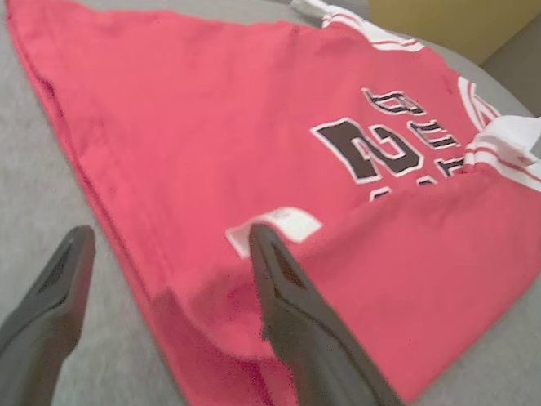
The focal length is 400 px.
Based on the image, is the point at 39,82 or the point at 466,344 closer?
the point at 39,82

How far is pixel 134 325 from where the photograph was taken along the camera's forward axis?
0.410 ft

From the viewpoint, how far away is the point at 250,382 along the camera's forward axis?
136 millimetres

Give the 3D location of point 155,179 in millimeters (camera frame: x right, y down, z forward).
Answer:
(-47, -10, 160)

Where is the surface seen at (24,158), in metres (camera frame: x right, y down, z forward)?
(-0.090, -0.017, 0.133)

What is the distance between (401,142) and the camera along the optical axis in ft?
0.956

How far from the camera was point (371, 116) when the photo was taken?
29.1cm

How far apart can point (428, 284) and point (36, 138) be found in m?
0.192

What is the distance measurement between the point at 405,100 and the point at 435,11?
1.622 feet

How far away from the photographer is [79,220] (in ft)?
0.433

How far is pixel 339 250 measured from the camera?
0.186m

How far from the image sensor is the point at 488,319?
23.2 cm

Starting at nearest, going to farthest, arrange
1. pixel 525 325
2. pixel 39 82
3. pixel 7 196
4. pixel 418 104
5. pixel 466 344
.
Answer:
1. pixel 7 196
2. pixel 39 82
3. pixel 466 344
4. pixel 525 325
5. pixel 418 104

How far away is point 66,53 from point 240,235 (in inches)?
4.72

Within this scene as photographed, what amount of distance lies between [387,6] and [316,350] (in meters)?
0.792

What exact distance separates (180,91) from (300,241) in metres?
0.098

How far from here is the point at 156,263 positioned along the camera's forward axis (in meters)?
0.137

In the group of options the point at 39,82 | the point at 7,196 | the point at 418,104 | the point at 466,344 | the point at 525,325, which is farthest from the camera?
the point at 418,104

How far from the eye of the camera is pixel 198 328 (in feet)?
0.418

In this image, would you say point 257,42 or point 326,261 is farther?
point 257,42

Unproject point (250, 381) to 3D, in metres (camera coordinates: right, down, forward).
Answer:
(-0.007, 0.060, 0.136)

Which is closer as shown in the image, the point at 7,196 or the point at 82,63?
the point at 7,196

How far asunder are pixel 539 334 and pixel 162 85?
0.839 feet
